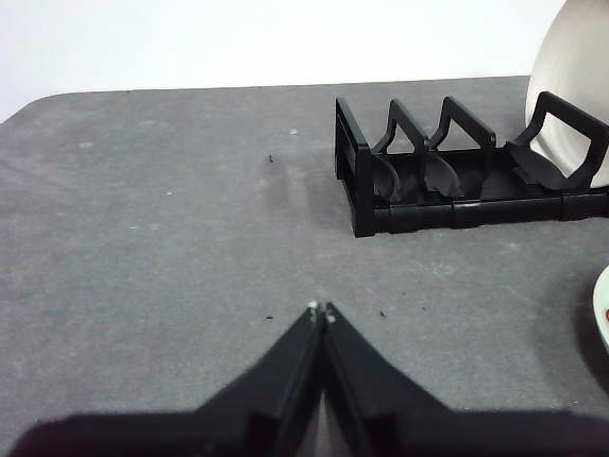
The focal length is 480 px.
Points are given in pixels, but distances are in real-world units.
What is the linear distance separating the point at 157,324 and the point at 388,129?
0.276m

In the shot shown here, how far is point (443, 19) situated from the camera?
72.7 centimetres

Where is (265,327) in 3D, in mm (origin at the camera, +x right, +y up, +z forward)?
(-25, -63, 306)

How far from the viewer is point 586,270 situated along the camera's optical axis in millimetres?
341

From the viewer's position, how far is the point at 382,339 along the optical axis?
0.293 metres

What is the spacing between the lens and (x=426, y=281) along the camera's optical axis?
33.9 centimetres

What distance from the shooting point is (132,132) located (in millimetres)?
601

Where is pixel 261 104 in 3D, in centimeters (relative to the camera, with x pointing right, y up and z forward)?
(-6.0, 17.4, 67.8)

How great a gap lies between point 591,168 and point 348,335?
361 millimetres

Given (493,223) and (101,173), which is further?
(101,173)

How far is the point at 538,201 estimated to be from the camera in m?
0.393

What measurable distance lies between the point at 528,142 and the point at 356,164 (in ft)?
0.704

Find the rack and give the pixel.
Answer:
(473,173)

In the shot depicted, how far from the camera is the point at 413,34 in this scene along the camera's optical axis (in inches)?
28.96

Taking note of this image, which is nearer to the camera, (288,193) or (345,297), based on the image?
(345,297)

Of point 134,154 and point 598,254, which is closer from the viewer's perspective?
point 598,254

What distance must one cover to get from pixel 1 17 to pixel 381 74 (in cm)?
55.4

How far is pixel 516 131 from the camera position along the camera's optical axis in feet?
1.903
